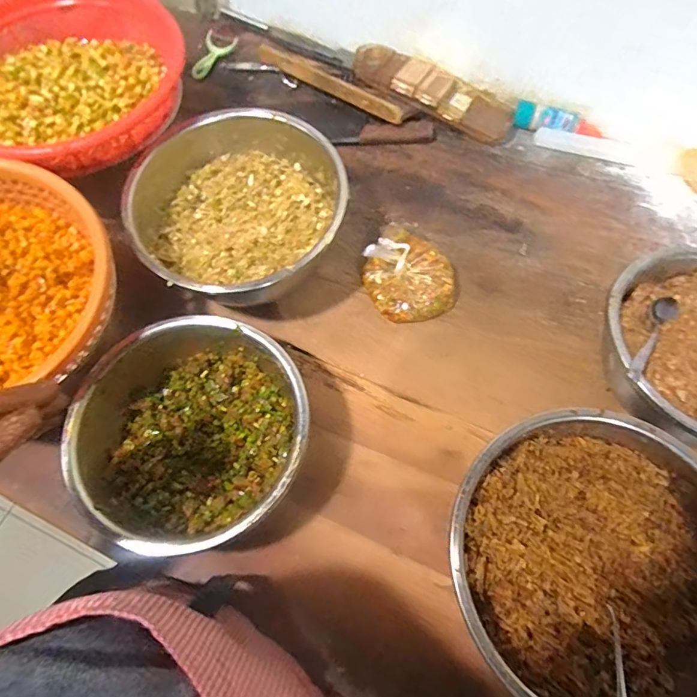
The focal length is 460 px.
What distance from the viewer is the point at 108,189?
0.624 meters

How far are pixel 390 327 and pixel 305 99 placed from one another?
46.8cm

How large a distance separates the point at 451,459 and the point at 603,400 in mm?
207

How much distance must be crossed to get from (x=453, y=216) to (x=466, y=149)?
0.134m

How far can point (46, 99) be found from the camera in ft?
1.897

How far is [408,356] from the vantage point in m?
0.619

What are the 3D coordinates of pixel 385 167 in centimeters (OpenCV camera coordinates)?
(6.1, -30.1, 76.0)

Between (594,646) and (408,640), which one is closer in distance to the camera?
(594,646)

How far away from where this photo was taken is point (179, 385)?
578mm

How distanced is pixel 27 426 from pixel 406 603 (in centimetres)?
41.2

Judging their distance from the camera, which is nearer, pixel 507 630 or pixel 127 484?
pixel 507 630

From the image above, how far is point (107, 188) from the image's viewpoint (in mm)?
621

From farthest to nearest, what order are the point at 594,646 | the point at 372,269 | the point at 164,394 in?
1. the point at 372,269
2. the point at 164,394
3. the point at 594,646

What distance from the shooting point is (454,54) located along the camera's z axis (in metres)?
0.778

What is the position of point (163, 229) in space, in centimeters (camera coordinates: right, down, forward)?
(-25.2, -16.2, 62.3)

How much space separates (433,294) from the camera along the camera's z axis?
614 millimetres

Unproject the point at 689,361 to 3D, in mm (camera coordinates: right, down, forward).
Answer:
(375, 15, 505)

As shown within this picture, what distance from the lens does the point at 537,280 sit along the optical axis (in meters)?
0.670

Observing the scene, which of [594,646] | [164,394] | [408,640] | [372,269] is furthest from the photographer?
[372,269]

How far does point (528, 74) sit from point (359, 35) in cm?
30.3

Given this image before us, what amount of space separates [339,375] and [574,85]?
2.018 ft

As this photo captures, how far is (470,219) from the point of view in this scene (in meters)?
0.722

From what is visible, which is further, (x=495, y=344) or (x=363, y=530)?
(x=495, y=344)
